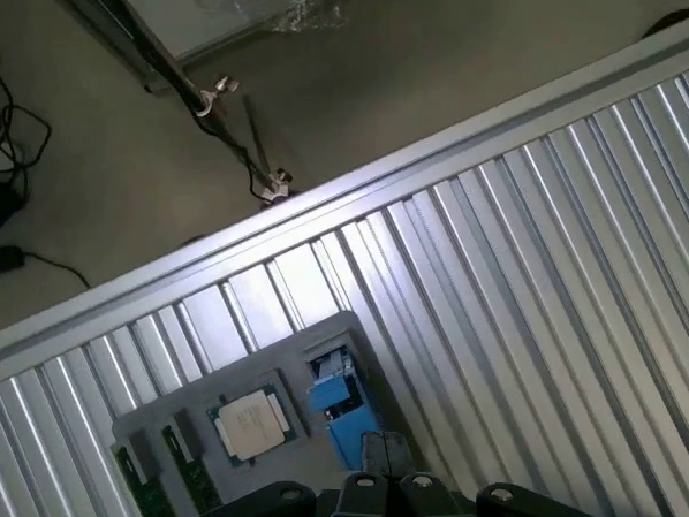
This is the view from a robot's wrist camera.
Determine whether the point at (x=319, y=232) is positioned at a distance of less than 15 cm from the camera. No
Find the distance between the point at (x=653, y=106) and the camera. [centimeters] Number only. 36.4
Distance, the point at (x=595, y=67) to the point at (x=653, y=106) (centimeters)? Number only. 5.7
